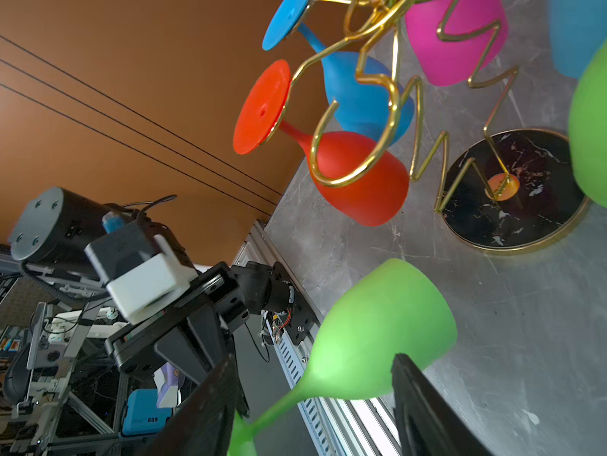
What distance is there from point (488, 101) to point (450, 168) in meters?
0.12

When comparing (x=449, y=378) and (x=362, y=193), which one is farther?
(x=449, y=378)

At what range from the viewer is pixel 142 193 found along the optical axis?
2.151 feet

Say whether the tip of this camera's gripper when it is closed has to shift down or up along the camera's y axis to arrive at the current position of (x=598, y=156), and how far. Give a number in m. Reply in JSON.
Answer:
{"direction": "up", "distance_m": 0.083}

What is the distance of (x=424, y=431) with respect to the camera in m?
0.07

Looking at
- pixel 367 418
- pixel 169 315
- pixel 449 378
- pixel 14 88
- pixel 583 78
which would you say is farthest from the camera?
pixel 14 88

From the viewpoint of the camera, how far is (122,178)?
623 mm

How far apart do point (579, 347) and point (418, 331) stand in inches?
7.74

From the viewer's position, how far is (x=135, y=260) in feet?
0.48

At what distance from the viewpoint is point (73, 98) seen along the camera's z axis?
1.734 feet

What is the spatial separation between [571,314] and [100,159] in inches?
32.74

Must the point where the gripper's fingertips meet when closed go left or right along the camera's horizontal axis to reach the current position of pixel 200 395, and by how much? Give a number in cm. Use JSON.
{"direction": "left", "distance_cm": 3.2}

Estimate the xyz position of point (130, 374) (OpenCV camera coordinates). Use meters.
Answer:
(-0.128, 0.101, 0.198)

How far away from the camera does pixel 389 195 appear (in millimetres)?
242

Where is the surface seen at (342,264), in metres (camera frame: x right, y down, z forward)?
(0.076, 0.066, 0.496)

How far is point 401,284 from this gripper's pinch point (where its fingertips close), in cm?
11.9

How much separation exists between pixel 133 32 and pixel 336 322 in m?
0.66

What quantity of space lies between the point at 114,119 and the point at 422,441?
28.48 inches

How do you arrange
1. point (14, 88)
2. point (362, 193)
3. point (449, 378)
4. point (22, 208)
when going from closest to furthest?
point (362, 193), point (449, 378), point (14, 88), point (22, 208)

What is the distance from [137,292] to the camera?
14.3cm

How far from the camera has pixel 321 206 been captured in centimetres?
59.9

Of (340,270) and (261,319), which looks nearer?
(340,270)

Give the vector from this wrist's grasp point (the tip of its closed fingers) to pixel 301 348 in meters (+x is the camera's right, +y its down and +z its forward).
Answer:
(-0.006, 0.170, 0.406)

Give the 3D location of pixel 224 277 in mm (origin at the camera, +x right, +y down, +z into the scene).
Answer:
(-71, 42, 236)

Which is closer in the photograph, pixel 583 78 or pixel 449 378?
pixel 583 78

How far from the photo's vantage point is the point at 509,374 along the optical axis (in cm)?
26.8

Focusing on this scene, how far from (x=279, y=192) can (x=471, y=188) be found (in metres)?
0.57
